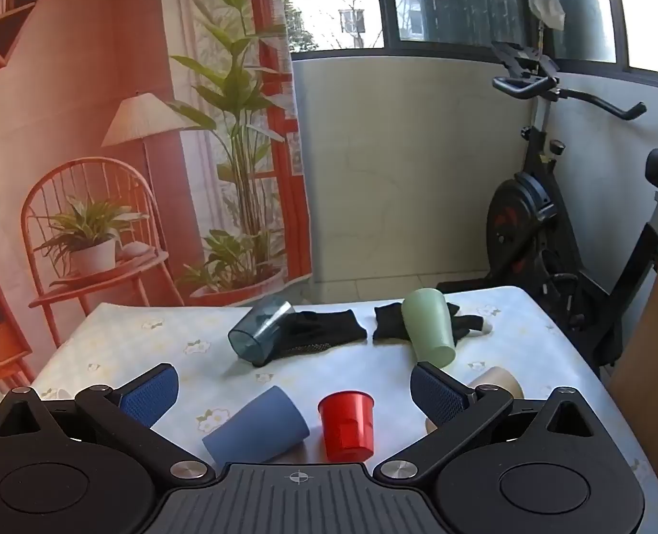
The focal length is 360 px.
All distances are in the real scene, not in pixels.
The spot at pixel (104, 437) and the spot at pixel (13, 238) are 98.6 centimeters apart.
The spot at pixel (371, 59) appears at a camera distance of 119.2 centimeters.
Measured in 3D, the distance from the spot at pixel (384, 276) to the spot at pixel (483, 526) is 152.8 centimeters.
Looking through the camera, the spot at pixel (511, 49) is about 94.4 centimeters away.
